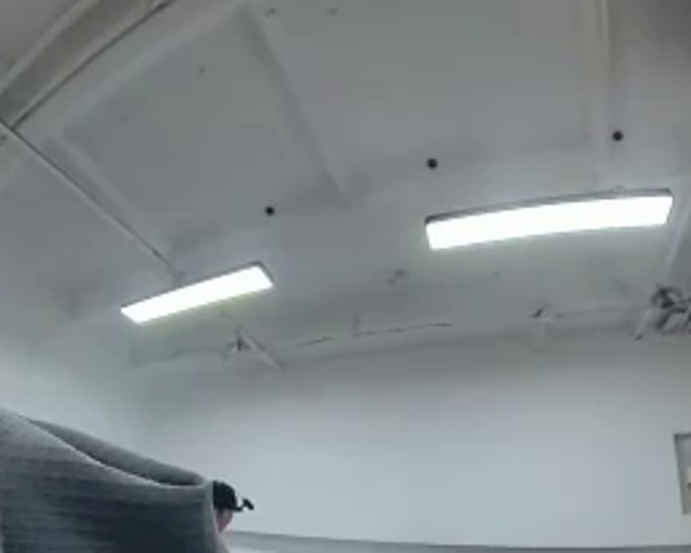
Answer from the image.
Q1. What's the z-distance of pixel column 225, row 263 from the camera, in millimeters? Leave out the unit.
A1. 3154

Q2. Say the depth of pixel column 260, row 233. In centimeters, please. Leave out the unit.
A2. 295.1

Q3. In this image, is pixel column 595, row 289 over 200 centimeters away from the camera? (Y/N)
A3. Y

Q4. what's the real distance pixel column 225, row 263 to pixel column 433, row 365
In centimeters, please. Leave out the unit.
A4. 182.2

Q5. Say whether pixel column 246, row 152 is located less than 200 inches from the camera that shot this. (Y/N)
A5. Y

